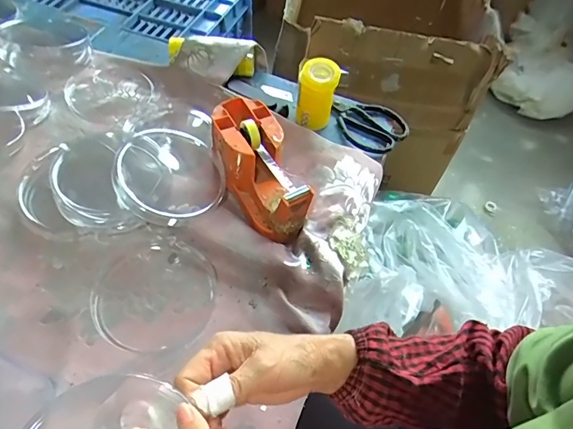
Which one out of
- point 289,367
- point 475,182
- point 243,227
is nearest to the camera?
point 289,367

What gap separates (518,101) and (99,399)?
1.972 meters

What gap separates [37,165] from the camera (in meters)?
0.519

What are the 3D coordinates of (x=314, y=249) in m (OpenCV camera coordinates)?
(0.032, 0.040, 0.477)

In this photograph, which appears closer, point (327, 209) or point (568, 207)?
point (327, 209)

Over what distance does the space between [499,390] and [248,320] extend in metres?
0.239

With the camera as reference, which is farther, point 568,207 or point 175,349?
point 568,207

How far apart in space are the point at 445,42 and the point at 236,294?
76.2 cm

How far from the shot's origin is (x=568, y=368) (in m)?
0.272

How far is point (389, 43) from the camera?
3.096ft

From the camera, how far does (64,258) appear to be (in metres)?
0.481

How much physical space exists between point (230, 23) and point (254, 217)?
567mm

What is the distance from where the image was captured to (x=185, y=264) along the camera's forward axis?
47.9cm

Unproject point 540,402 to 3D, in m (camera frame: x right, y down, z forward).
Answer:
(0.166, 0.123, 0.274)

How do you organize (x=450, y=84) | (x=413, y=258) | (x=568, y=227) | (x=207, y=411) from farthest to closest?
(x=568, y=227) → (x=450, y=84) → (x=413, y=258) → (x=207, y=411)

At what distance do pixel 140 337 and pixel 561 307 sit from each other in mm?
1102

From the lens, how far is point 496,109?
5.915 ft

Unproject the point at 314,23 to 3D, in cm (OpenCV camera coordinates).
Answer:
(6.5, -43.9, 96.5)

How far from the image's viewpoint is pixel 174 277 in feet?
1.545

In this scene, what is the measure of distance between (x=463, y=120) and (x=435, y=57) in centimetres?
20.0

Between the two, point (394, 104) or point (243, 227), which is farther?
point (394, 104)

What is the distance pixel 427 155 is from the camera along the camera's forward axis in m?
1.138

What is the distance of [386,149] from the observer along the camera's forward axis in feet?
1.987
